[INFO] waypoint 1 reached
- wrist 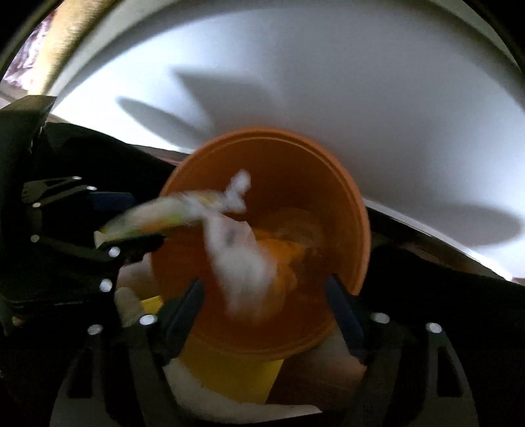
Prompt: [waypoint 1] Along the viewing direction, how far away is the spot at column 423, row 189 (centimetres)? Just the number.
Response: 17.7

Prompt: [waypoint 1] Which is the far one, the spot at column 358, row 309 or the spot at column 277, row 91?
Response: spot at column 277, row 91

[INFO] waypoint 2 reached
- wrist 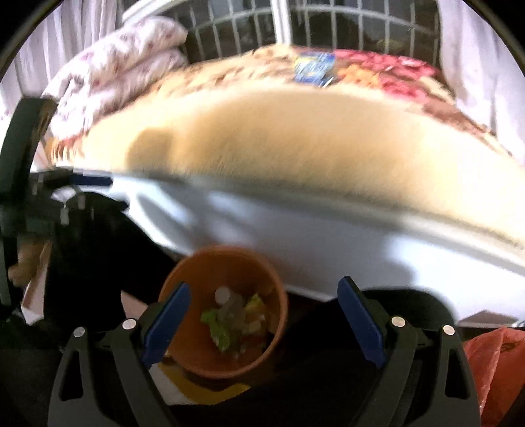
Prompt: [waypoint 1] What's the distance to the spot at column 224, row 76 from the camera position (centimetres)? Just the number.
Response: 14.1

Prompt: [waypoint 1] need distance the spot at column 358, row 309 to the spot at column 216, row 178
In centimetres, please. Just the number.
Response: 24.2

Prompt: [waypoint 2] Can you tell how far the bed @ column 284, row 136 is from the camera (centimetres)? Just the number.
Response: 14.8

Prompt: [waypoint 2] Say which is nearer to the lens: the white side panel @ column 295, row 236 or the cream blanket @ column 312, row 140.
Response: cream blanket

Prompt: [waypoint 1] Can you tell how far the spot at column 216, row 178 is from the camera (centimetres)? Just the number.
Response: 26.9

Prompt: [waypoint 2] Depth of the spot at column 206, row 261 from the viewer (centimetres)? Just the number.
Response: 39.5

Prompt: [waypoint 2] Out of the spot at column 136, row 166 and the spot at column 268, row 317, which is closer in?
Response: spot at column 136, row 166

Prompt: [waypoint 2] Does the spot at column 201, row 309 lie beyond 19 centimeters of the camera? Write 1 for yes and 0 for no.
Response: 1

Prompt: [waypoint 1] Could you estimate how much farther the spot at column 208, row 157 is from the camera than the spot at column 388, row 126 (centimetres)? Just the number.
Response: 11.1

